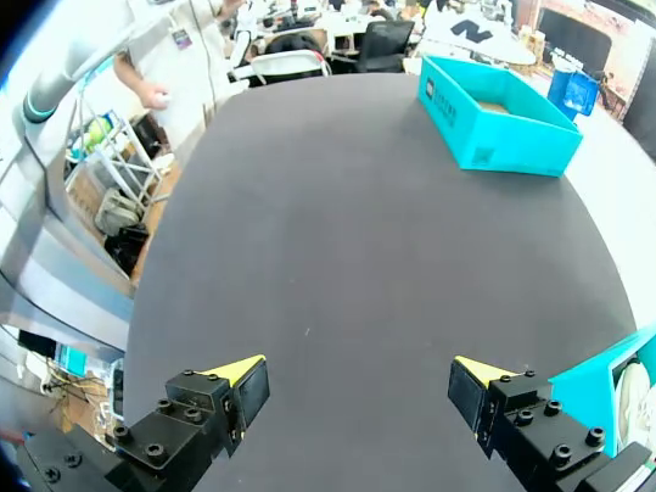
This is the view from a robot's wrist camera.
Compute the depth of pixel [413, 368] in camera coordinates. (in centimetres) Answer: Approximately 27.0cm.
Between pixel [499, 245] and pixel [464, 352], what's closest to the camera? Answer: Pixel [464, 352].
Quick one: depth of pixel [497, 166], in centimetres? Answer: Approximately 42.4cm.
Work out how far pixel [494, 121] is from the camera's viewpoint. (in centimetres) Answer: Approximately 33.9cm.
